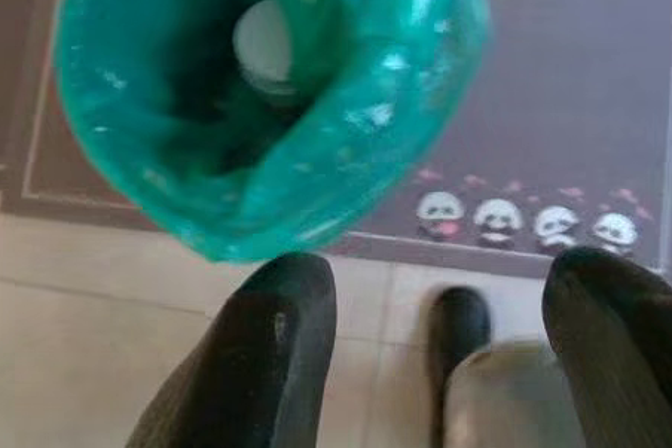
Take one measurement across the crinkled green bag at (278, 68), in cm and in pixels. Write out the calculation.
Actual size ≈ 27.7 cm
Opposite edges: (57, 68), (475, 68)
Size in the image = 475 - 57 = 418 px
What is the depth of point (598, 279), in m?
0.085
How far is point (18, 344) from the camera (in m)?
0.630
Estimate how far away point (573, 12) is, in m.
0.666
